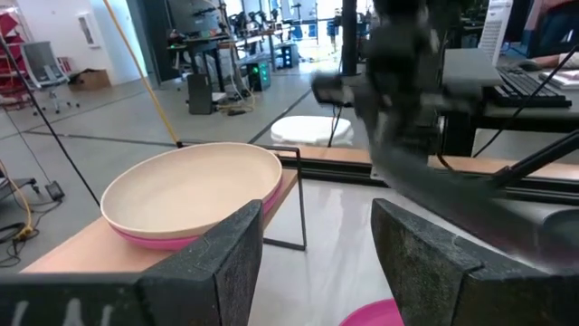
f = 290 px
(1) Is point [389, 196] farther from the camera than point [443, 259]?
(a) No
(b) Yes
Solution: (b) Yes
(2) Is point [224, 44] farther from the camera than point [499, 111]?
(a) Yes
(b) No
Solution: (a) Yes
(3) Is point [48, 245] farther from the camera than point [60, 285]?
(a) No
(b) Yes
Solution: (b) Yes
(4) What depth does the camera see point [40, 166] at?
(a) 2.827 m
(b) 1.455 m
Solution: (a) 2.827 m
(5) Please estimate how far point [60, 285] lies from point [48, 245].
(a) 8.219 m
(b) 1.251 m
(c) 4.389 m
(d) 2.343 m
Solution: (d) 2.343 m
